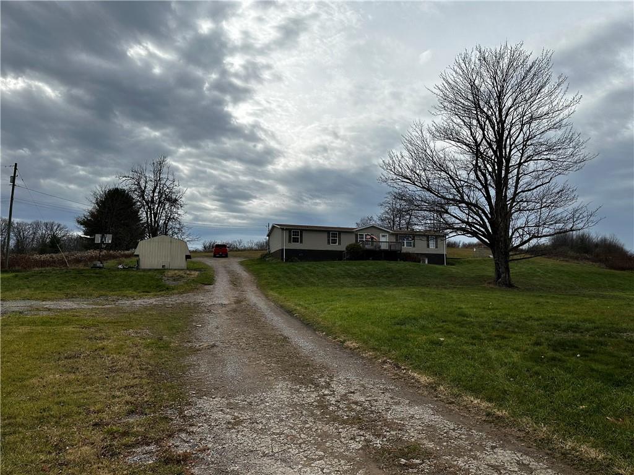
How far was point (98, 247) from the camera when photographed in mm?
51500

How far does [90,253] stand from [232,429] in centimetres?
4354

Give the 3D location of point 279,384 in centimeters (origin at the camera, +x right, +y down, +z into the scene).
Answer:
(-63, 249, 649)

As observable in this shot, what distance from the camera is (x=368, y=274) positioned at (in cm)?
3080

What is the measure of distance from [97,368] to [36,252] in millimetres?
58261

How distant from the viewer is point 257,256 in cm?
4934

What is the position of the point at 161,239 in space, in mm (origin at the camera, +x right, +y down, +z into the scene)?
(-12382, 172, 30484)

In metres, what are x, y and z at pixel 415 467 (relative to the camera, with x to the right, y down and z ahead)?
(0.95, 2.24, 3.73)

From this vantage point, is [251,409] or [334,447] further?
[251,409]

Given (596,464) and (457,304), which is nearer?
(596,464)

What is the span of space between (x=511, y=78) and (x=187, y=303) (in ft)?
76.1

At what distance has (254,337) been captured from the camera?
1050 cm

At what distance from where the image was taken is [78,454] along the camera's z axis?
3871mm

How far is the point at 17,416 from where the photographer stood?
4.76m

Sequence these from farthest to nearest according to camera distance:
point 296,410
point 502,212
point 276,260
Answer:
1. point 276,260
2. point 502,212
3. point 296,410

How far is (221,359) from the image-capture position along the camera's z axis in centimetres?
822

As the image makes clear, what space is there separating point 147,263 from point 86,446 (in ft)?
93.2

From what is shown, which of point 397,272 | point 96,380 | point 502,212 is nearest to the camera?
point 96,380

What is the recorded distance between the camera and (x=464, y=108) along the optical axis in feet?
80.3

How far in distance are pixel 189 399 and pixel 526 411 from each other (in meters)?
4.72

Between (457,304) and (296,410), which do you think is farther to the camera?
(457,304)

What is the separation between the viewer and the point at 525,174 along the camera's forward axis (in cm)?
2409

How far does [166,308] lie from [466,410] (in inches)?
531
